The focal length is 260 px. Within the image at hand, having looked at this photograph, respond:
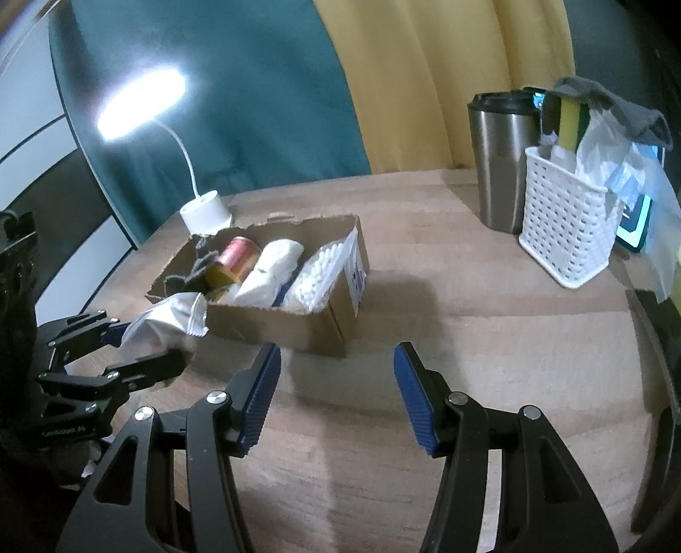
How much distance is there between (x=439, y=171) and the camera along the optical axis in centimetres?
44.1

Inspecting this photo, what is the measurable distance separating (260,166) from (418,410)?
23.40 inches

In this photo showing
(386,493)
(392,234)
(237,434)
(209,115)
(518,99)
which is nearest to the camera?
(237,434)

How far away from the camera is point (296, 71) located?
0.357m

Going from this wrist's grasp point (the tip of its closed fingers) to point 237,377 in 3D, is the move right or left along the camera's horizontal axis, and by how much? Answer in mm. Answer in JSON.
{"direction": "left", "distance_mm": 37}

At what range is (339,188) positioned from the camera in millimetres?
486

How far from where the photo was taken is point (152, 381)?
0.117 m

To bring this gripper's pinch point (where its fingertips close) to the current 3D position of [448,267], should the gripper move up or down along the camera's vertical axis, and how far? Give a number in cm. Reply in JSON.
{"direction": "up", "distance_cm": 4.9}

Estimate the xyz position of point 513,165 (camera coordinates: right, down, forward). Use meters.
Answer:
(0.188, -0.119, 0.210)

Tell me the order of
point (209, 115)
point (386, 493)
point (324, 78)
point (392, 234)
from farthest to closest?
1. point (209, 115)
2. point (324, 78)
3. point (392, 234)
4. point (386, 493)

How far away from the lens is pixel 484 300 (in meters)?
0.218

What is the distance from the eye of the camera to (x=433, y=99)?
1.106 ft

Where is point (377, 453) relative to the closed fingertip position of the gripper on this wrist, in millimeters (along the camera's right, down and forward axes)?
(29, 87, 25)

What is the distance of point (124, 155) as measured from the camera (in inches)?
20.53

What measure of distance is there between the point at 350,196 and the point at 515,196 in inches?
11.14

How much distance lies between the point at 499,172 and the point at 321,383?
0.281 meters

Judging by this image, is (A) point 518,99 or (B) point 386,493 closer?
(B) point 386,493

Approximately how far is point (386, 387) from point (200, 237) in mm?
315

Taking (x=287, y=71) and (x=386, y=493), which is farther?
(x=287, y=71)

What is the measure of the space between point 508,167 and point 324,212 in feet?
0.960

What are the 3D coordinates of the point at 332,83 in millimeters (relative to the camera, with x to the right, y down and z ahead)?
(-4, -343, 368)

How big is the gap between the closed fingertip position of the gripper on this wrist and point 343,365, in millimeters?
95

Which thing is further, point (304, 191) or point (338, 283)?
point (304, 191)

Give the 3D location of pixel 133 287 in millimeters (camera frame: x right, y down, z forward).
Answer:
(-435, 19, 443)

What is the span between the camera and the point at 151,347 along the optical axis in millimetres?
130

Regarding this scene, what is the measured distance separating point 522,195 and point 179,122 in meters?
0.701

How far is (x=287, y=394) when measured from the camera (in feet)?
0.682
